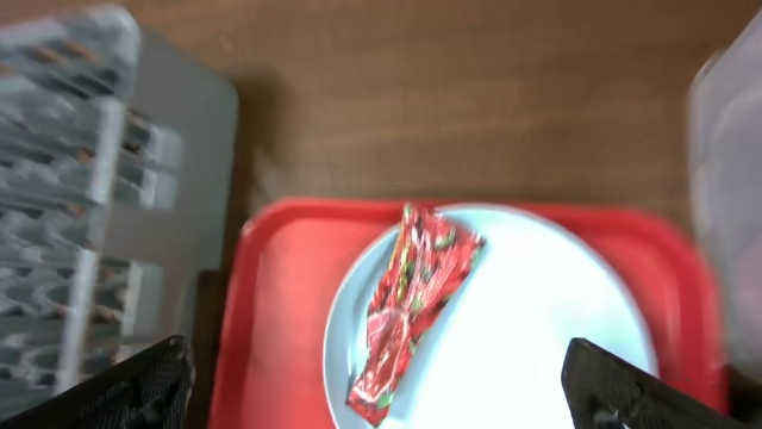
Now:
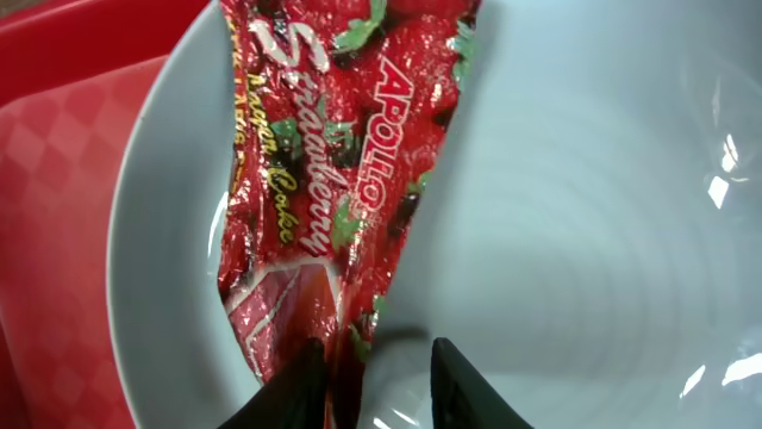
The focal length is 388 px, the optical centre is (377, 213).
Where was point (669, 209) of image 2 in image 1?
[549, 331]
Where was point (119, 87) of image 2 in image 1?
[346, 224]
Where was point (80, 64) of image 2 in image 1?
[337, 213]
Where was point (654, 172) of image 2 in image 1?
[545, 315]
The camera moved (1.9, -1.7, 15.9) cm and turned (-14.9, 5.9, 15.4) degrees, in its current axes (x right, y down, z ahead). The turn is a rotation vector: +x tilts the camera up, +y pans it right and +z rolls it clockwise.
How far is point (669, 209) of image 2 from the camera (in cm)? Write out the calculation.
In image 1: (549, 331)
Lens distortion: small
Corrected for the turn = (549, 331) rotated by (14.9, -5.9, -15.4) degrees = (509, 184)
Parallax in x = 509 - 669 = -160 px
Pixels from centre = 509 - 377 = 132 px
Depth = (focal length * move right - pixels from centre * move ahead) / parallax = (388 * 1.9 - 132 * 15.9) / (-160) = (737.2 - 2098.8) / (-160) = -1361.6 / (-160) = 8.5 cm
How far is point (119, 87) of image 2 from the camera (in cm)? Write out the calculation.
In image 1: (346, 224)
Lens distortion: small
Corrected for the turn = (346, 224) rotated by (14.9, -5.9, -15.4) degrees = (295, 136)
Parallax in x = 295 - 119 = 176 px
Pixels from centre = 295 - 377 = -82 px
Depth = (focal length * move right - pixels from centre * move ahead) / parallax = (388 * 1.9 - (-82) * 15.9) / 176 = (737.2 - (-1303.8)) / 176 = 2041 / 176 = 11.6 cm
